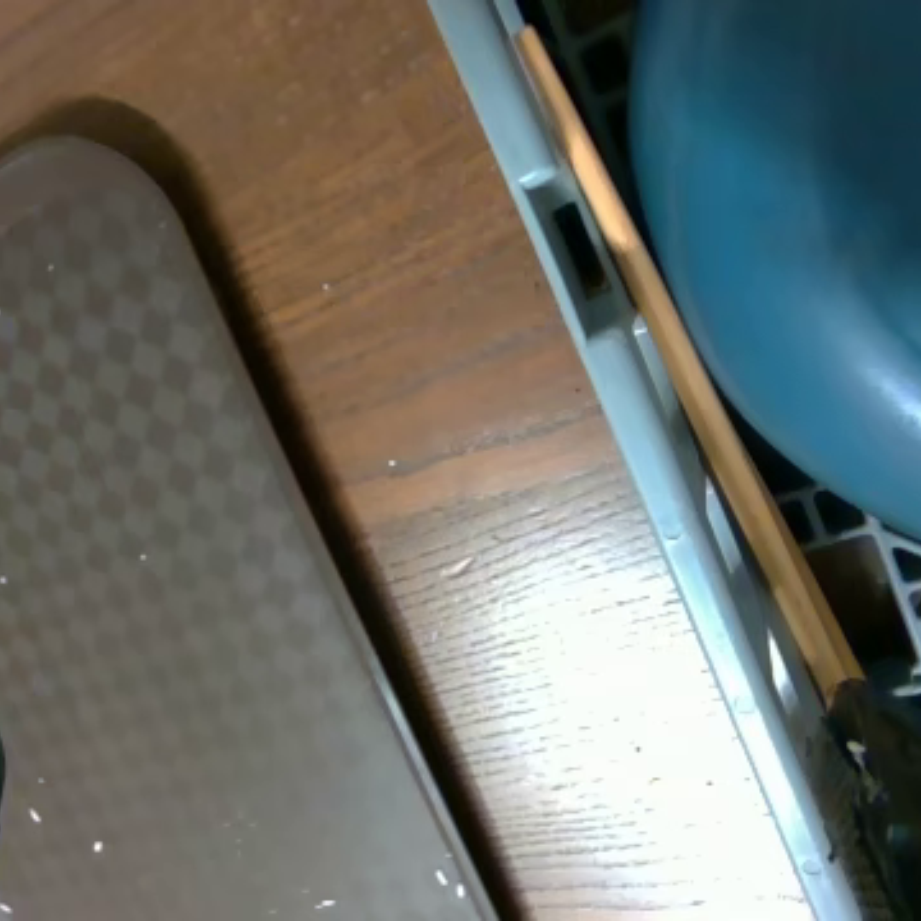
In the wrist cam view, is the chopstick at pixel 671,346 up or down from where the gripper points, and by how much?
[A] 0.02 m down
[B] 0.02 m up
B

how far is the hand from the brown serving tray at pixel 95,564 at the finger tips
[A] 0.27 m
[B] 0.19 m
[C] 0.38 m
[D] 0.53 m
A

Do we move right or left to line up with the chopstick at pixel 671,346?
[A] left
[B] right
B

